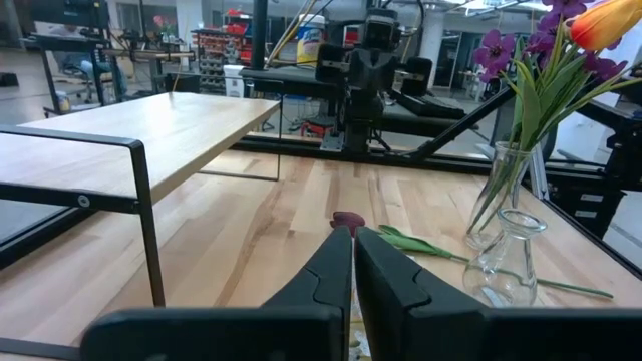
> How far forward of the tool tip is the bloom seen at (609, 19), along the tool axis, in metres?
0.191 metres
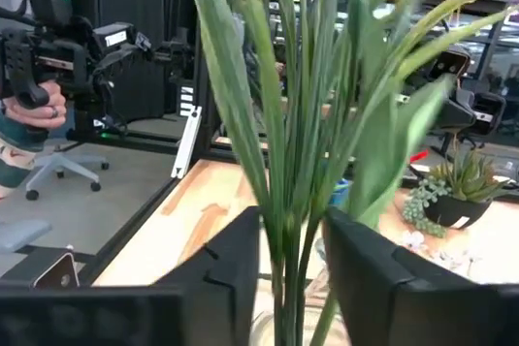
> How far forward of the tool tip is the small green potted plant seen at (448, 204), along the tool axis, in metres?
0.325 metres
